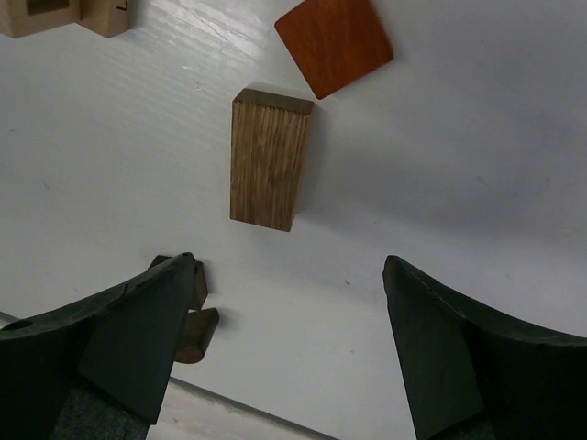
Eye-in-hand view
**Question:** Measured only along the gripper's pointing direction, how far away from the fingertips is the dark brown oblong wooden block at [270, 123] in cm? Tell me briefly.
**Answer:** About 3.6 cm.

**Question:** Quick one: lateral offset from the jaws to the dark brown oblong wooden block at [270, 123] in cm? Reply in plain English.
**Answer:** For the dark brown oblong wooden block at [270, 123]: 0.7 cm to the left.

